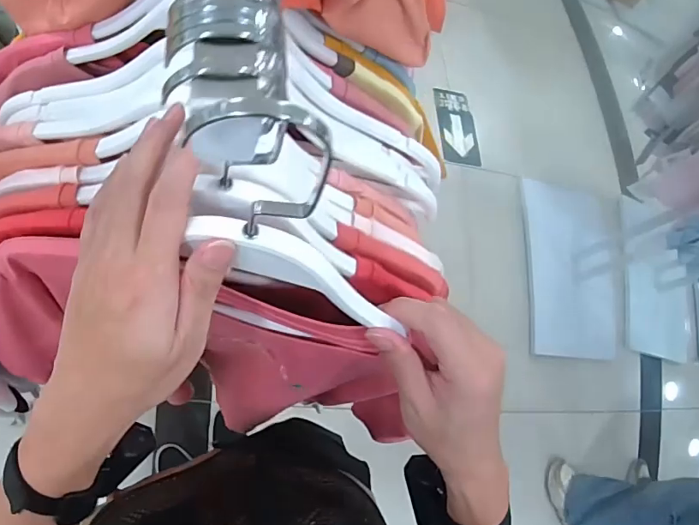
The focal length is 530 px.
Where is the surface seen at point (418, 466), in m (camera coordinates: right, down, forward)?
(0.063, 0.159, 0.404)

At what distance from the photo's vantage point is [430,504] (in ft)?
1.26

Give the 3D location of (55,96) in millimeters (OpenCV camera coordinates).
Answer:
(-217, -138, 351)

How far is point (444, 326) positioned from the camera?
309 millimetres

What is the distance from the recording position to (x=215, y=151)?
0.19 m

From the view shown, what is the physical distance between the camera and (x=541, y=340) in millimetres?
1658

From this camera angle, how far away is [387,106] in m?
0.45

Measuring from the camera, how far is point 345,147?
38.8 centimetres

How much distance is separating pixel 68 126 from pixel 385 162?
0.24m

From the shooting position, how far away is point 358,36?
0.41 m

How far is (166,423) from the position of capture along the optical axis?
124.7 cm

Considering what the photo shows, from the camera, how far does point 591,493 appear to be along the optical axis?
1407 millimetres

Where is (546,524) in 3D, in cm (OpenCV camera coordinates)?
(81.0, 90.7, 171.6)
